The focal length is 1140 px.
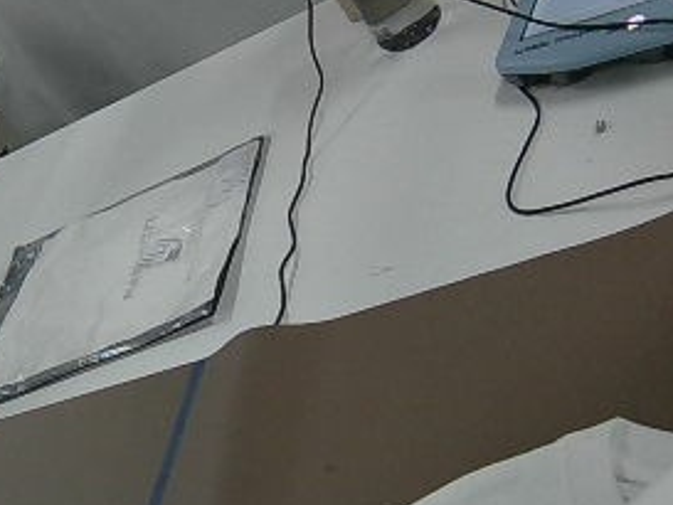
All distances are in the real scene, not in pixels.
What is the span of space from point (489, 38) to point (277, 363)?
494mm

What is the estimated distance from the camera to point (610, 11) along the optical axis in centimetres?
94.6

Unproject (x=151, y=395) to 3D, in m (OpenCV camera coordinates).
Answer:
(-0.121, 0.094, 0.737)

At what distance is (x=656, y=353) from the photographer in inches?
21.22

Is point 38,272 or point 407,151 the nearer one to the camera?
point 407,151

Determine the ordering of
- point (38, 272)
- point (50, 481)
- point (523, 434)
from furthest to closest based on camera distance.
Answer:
point (38, 272) → point (50, 481) → point (523, 434)

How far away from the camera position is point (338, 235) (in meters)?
0.962

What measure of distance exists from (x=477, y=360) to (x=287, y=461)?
0.380 feet

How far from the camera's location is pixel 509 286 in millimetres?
627

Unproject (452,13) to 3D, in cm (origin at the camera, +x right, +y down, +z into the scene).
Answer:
(11.2, -23.5, 114.5)

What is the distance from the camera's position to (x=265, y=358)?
2.290 ft

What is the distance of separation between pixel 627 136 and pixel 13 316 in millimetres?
661

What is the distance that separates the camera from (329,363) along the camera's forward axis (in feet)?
2.171

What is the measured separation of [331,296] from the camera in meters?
0.907

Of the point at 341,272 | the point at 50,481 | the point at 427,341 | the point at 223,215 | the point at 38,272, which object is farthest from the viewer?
the point at 38,272

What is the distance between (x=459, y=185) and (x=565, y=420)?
408 millimetres

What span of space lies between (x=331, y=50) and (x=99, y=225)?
315mm

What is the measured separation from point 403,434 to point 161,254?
560mm

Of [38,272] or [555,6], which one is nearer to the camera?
[555,6]

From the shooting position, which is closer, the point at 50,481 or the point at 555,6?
the point at 50,481

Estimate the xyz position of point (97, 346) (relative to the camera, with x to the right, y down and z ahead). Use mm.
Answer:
(-222, 87, 1043)

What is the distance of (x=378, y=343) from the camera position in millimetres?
650

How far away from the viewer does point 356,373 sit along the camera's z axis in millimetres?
643
